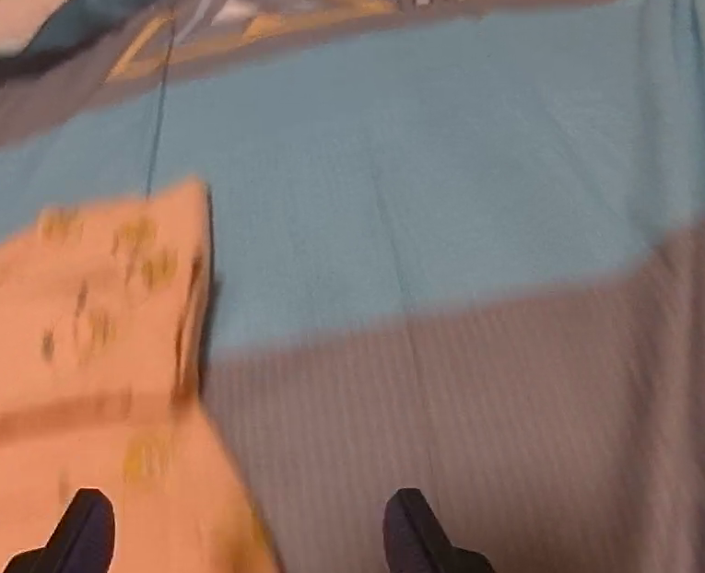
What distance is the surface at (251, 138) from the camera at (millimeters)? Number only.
334
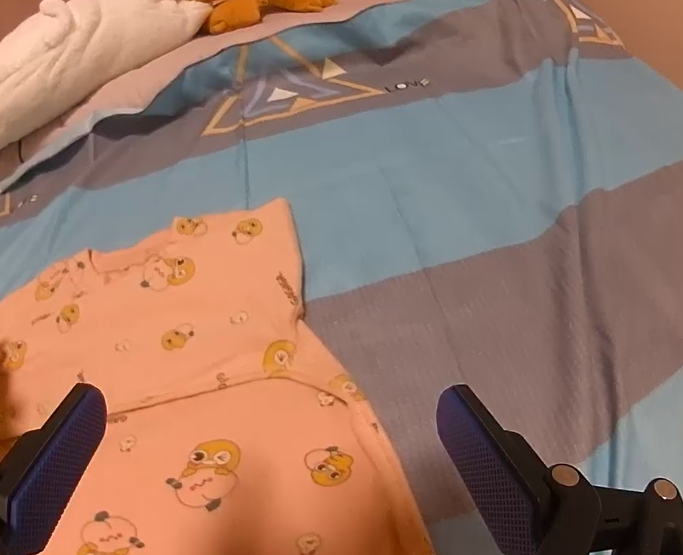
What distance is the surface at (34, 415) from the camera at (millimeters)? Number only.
243
